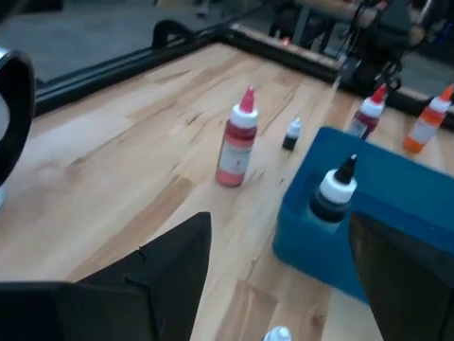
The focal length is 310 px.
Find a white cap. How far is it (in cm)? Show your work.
Position in the image: (338, 192)
Endpoints: (323, 180), (352, 195)
Span in pixels = sqrt((352 - 323)^2 + (195 - 180)^2) = 33 px
Real span: about 2.6 cm
Distance = focal length * real span / span in pixels = 310 * 2.6 / 33 = 24.4 cm
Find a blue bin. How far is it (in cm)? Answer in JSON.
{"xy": [440, 209], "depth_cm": 39.3}
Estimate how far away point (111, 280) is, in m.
0.060
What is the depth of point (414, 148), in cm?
54.4
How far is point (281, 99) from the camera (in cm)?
58.9
